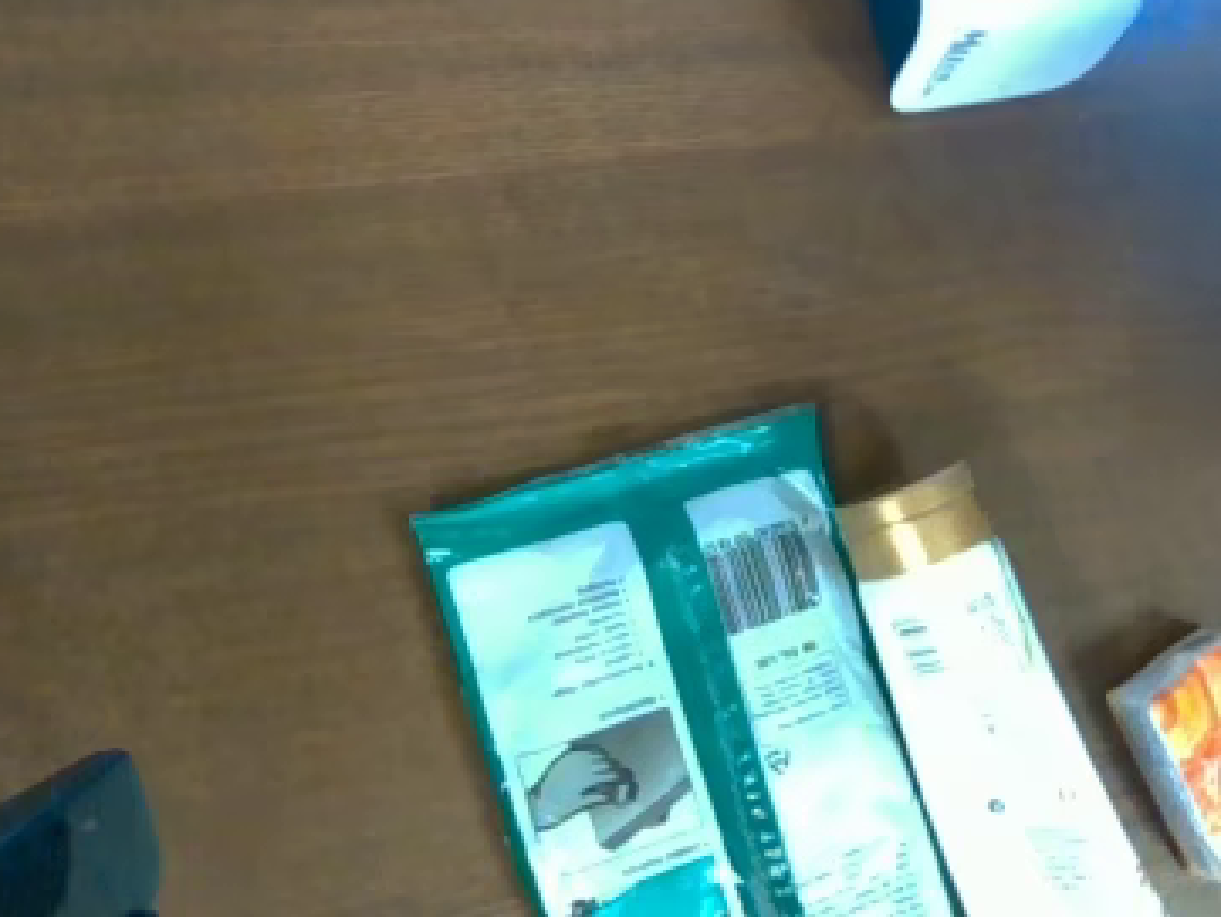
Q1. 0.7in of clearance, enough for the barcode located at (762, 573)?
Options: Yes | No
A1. No

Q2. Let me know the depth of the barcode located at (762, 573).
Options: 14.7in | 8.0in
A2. 14.7in

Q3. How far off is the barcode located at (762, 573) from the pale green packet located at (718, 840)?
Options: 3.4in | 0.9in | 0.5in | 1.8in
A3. 3.4in

